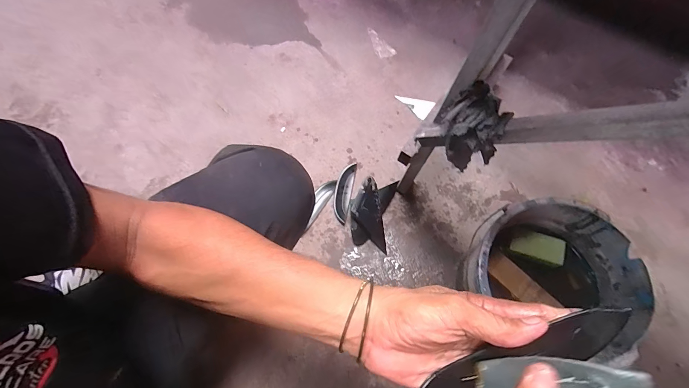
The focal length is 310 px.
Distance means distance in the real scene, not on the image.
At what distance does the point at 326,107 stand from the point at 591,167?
726 mm

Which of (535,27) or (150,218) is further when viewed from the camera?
(535,27)

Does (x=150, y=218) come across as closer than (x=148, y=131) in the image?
Yes

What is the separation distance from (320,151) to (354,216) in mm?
225

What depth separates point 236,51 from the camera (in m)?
0.95

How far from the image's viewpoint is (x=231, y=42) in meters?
0.96

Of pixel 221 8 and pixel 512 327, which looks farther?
pixel 221 8

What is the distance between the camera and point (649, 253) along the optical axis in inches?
29.44

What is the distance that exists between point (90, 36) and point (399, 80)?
1.00 m

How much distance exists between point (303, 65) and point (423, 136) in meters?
0.56

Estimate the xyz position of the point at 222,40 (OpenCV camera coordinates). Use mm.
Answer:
(-388, -487, 975)

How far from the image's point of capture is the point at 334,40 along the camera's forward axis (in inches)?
38.13

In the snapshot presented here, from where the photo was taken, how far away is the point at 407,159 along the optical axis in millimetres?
612

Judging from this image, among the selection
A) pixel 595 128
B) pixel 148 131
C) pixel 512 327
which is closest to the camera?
pixel 512 327

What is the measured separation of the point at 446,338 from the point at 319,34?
0.98m

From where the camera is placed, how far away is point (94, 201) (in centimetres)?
23.9

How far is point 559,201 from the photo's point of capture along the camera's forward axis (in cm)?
53.2

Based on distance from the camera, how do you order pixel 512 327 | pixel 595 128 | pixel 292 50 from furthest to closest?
pixel 292 50
pixel 595 128
pixel 512 327

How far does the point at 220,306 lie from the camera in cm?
27.0

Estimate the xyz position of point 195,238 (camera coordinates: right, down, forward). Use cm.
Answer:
(-12.5, 3.7, 25.7)

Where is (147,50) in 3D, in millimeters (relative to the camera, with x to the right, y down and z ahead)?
(-634, -462, 988)

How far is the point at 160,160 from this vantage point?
835mm

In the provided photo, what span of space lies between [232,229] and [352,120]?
2.103 ft
